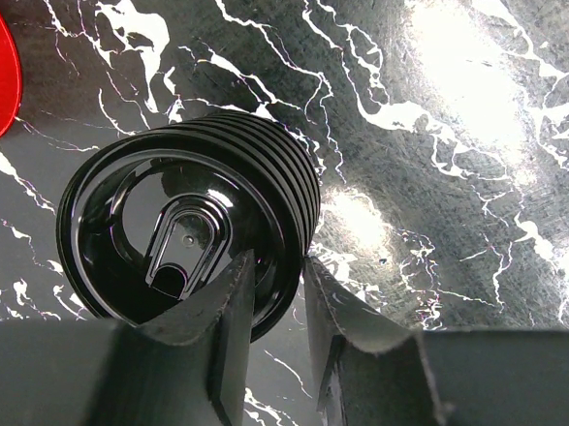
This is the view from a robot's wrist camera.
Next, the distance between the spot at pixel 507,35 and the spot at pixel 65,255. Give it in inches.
roughly 8.4in
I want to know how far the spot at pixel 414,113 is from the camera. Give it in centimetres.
Its depth is about 19.3cm.
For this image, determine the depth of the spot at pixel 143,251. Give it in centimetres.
The depth is 15.9cm.
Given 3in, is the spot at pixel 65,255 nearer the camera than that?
no
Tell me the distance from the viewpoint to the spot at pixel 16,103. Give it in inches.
Its depth is about 8.5in.
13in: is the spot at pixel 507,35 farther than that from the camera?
no
